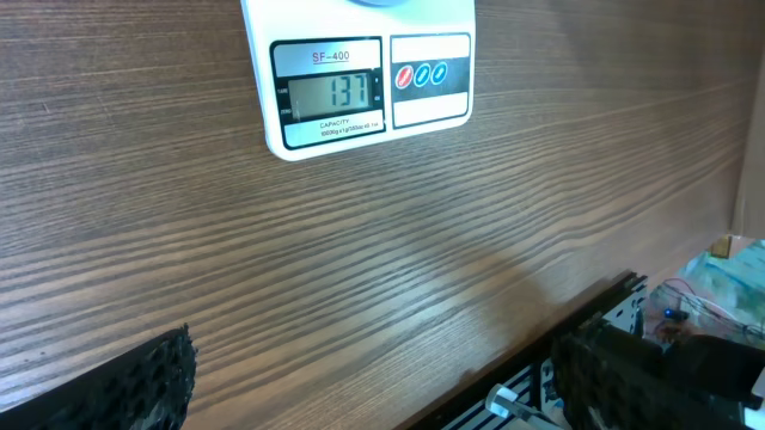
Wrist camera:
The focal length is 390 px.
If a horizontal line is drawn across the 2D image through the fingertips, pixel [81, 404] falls below it.
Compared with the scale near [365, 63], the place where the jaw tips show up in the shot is lower.
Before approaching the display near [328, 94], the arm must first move 1.2 in to the left and 1.5 in up.
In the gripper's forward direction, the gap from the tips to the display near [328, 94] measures 5.9 in.
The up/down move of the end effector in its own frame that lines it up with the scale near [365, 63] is 2.1 in up.
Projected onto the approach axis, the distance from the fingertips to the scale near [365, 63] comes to 6.5 in.
